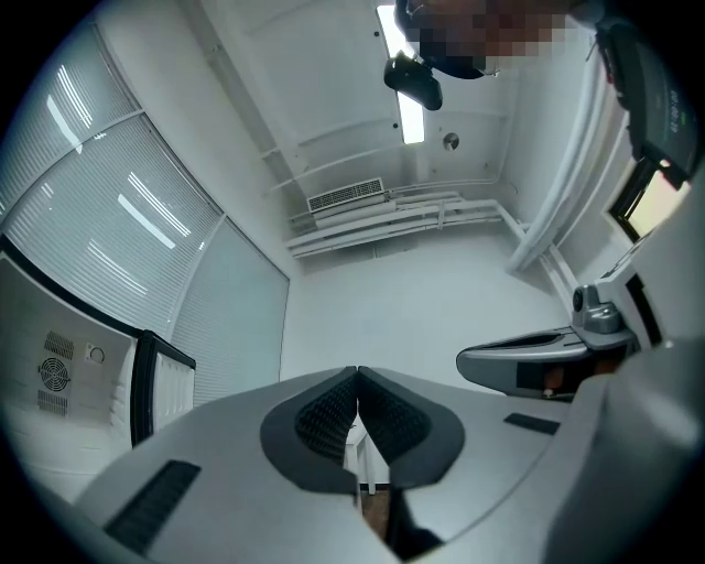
How far away from the viewer does point (342, 134) sit, in m? -> 1.57 m
Hey, which is nearer the camera, point (491, 273) or point (307, 213)? -> Point (491, 273)
distance from camera to point (438, 300), in m? -> 1.72 m
What's the straight distance from point (475, 275) over to point (372, 300), in m? -> 1.27 m
Camera-to-point (475, 275) range, in m? -> 1.73 m
More than 4 m between the camera and point (288, 266)? Return a boolean. -> False
Could you estimate how far point (372, 300) is from the camera, in m? -> 1.93 m
